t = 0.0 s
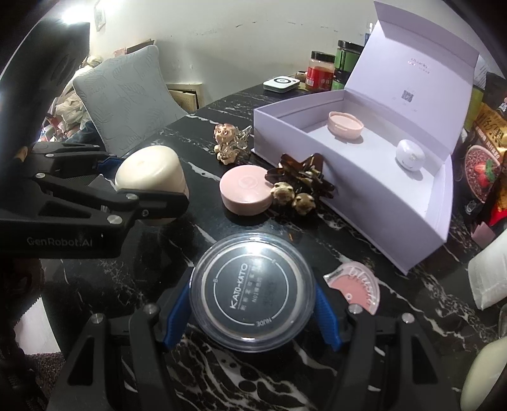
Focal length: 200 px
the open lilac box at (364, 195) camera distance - 6 in
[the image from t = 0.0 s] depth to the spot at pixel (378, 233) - 6 in
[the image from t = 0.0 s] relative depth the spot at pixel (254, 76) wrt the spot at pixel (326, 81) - 9 in
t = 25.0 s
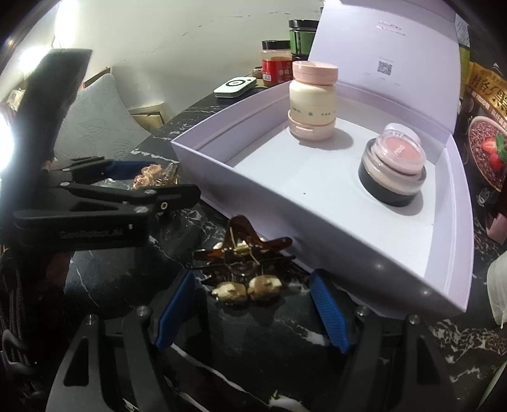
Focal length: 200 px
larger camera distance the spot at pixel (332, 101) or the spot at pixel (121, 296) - the spot at pixel (332, 101)
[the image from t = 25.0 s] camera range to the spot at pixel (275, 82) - 13 in
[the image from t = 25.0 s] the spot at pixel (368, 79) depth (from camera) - 7 in
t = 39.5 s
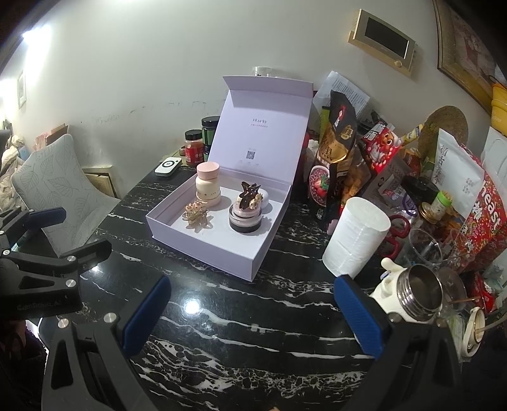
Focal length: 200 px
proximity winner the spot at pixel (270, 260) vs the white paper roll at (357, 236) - the white paper roll at (357, 236)
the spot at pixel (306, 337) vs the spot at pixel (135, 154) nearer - the spot at pixel (306, 337)
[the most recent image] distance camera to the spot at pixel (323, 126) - 19 in
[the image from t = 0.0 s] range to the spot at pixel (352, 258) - 6 in
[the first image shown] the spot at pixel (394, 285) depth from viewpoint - 5 in
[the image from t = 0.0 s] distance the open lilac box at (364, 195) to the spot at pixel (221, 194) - 5 in
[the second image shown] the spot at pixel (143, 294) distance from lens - 5 in
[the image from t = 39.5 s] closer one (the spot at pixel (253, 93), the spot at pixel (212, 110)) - the spot at pixel (253, 93)
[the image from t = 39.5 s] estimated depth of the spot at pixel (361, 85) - 17 in
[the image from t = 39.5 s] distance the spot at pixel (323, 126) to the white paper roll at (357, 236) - 14 in
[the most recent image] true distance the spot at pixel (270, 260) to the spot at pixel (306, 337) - 6 in
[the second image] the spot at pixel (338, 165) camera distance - 7 in
